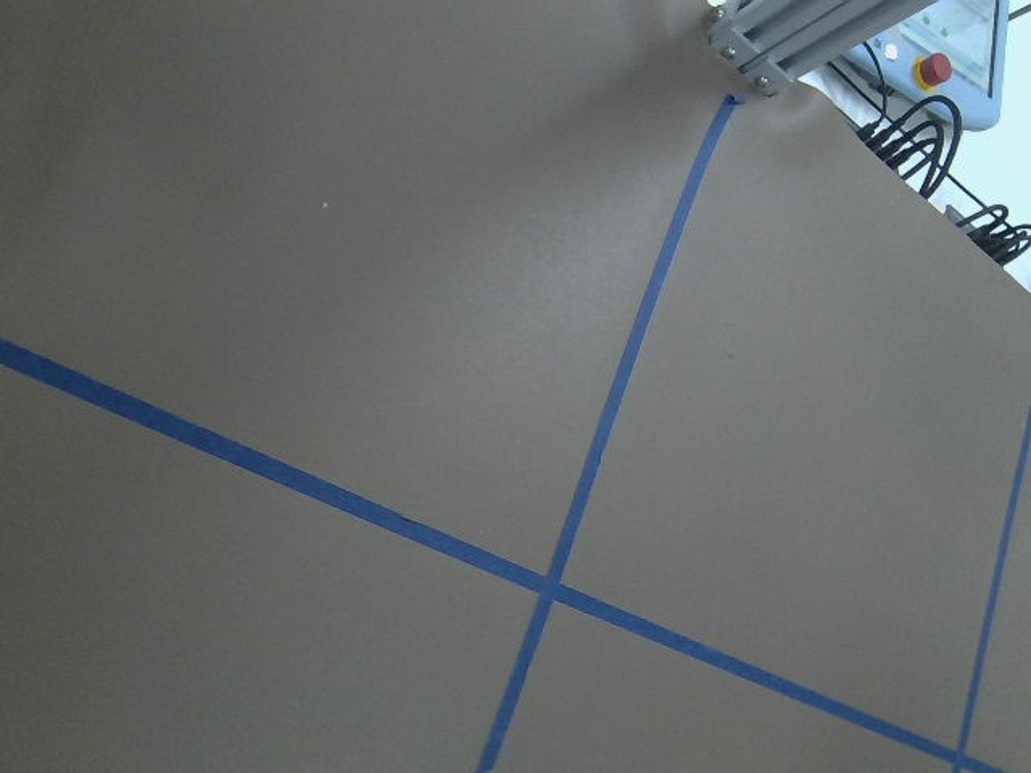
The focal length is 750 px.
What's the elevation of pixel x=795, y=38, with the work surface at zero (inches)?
It's 1.9 inches up.
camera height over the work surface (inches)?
The camera is at 15.0 inches.
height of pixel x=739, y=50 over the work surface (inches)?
Its height is 0.6 inches.
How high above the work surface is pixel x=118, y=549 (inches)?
Its height is 0.0 inches.
